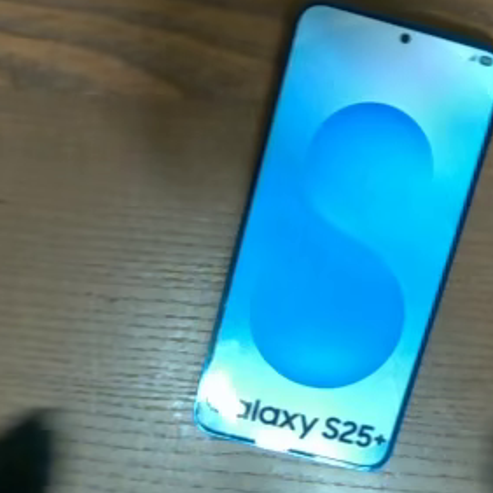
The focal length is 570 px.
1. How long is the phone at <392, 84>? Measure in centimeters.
about 15.5 cm
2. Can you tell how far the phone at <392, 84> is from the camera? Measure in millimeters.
about 188 mm
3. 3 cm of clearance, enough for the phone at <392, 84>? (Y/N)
N
